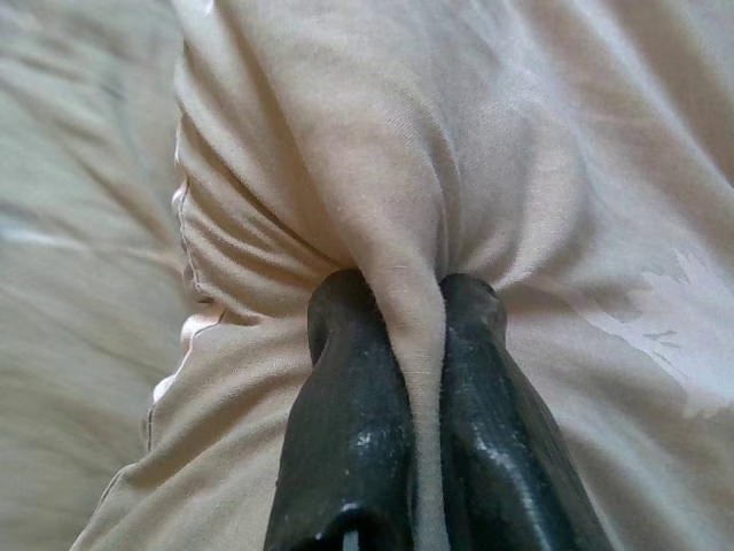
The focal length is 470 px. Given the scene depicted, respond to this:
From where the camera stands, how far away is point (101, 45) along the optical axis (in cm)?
20.1

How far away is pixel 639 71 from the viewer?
15.3 cm

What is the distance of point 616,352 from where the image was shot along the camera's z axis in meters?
0.111

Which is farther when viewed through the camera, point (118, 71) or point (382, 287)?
point (118, 71)

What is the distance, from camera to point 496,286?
0.336ft

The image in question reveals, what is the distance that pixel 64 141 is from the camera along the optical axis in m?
0.183

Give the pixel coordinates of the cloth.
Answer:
(415, 311)

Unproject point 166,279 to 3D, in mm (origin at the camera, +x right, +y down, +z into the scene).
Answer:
(-78, 1, 177)

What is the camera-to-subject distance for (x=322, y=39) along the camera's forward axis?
85mm

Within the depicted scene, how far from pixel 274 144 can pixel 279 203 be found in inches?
0.50

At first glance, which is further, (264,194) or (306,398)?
(264,194)

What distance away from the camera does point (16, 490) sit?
14.4 centimetres

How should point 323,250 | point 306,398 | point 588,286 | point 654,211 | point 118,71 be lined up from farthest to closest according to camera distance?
point 118,71 → point 654,211 → point 588,286 → point 323,250 → point 306,398

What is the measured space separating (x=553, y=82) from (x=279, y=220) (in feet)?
0.332

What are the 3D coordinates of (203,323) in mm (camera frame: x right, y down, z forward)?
(-52, 15, 146)

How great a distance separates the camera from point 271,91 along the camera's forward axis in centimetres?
9.4

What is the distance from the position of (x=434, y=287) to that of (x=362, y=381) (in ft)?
0.059

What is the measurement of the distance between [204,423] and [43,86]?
0.539 feet
